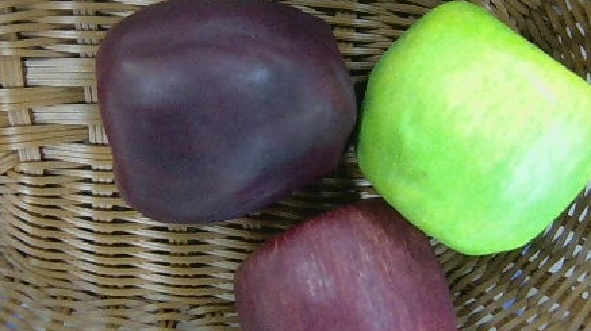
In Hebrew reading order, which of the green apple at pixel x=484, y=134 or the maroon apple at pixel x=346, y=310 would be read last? The maroon apple
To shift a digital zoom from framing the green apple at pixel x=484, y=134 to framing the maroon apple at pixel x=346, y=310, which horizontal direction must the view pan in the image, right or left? Left
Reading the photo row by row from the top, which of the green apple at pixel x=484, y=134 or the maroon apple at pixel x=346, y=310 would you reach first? The green apple
